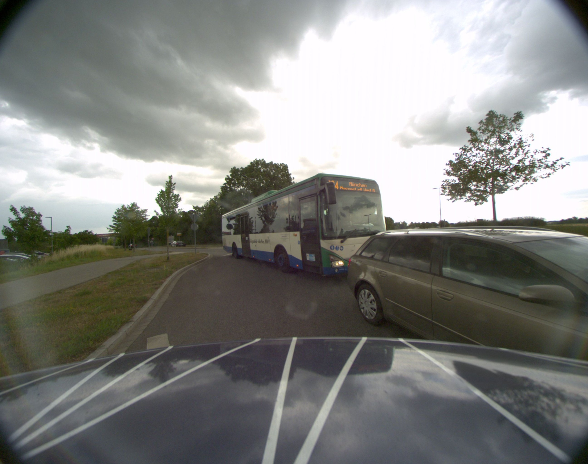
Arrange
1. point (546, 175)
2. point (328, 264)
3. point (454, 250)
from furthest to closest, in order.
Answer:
point (546, 175) > point (328, 264) > point (454, 250)

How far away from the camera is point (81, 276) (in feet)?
30.5

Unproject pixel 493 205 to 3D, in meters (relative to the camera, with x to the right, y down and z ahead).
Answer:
(13.30, -1.91, 13.87)

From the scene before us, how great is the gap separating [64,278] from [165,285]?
20.5ft

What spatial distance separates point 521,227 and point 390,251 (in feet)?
47.7

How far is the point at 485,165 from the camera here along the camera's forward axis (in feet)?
44.6

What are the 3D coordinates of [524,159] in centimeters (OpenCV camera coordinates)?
(1434, -469, 1290)

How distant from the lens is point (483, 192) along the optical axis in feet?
52.1

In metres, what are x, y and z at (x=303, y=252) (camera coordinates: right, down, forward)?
(0.24, 0.53, 6.19)

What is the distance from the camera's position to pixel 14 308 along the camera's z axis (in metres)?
4.98

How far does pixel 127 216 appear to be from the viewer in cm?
2882

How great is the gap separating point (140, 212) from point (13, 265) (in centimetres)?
1169

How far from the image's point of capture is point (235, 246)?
12377 millimetres

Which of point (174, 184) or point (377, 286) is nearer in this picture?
point (377, 286)

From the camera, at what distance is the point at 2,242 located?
48.4m

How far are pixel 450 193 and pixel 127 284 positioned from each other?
19.3 meters

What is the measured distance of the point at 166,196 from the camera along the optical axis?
40.8ft

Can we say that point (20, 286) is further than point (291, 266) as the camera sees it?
Yes

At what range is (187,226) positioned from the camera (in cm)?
5540

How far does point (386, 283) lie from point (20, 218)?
108 ft

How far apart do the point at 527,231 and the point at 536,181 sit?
5.07 m

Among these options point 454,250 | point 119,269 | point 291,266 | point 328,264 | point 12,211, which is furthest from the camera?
point 12,211

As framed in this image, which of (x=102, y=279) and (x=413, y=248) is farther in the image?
(x=102, y=279)
